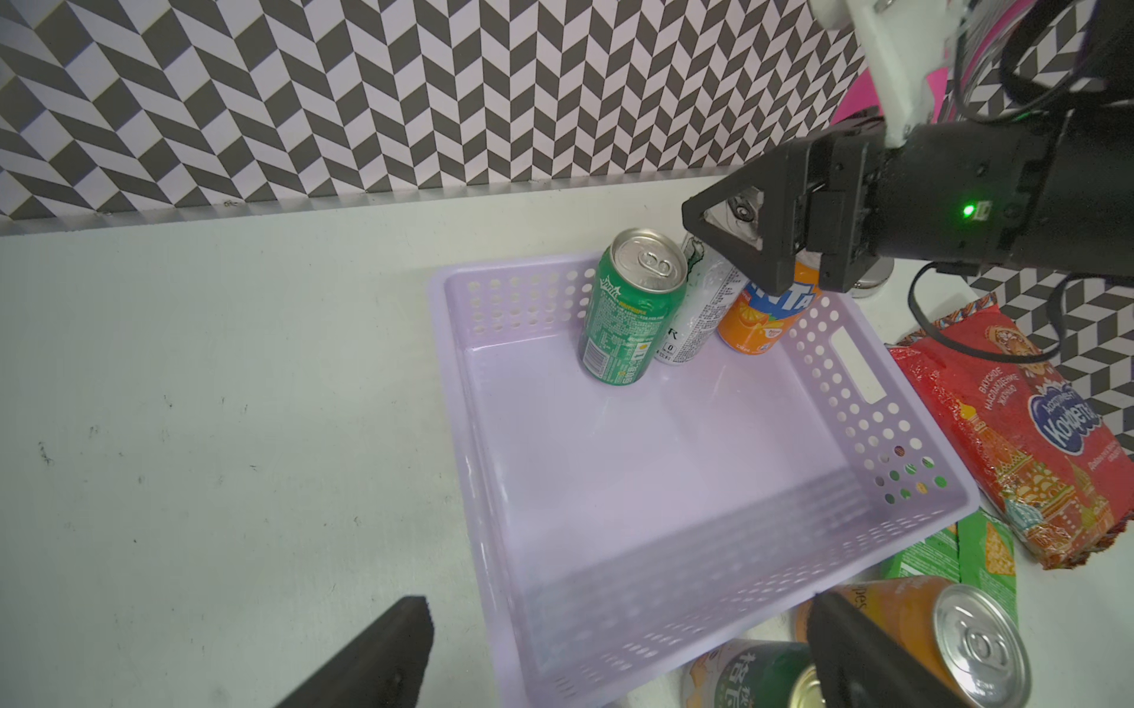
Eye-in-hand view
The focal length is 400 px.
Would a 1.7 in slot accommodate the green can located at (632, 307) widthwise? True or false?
False.
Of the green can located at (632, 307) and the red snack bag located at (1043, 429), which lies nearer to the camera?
The green can.
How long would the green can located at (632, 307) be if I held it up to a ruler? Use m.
0.121 m.
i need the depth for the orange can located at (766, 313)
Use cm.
34.8 cm.
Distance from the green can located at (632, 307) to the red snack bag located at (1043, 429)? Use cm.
43.0 cm.
